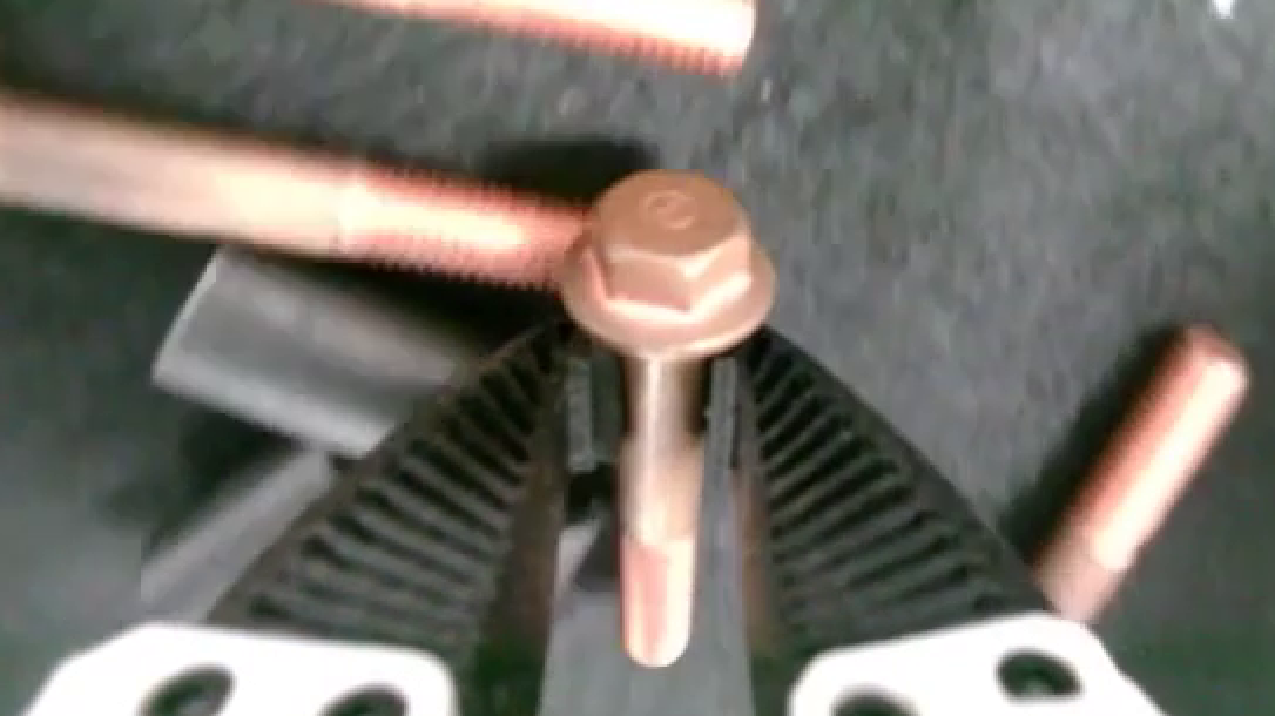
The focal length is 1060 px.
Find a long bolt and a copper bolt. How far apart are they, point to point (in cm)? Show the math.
Long bolt: pixel (66, 160), depth ≈ 11.2 cm
Copper bolt: pixel (672, 282), depth ≈ 10.8 cm
Difference in the image plane ≈ 6.5 cm
Depth difference = 11.2 − 10.8 = 0.4 cm
Total distance = √(difference in the image plane² + depth difference²) = √(6.5² + 0.4²) = 6.5 cm
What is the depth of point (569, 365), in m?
0.116
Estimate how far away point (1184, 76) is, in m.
0.116
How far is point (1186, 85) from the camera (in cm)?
11.6
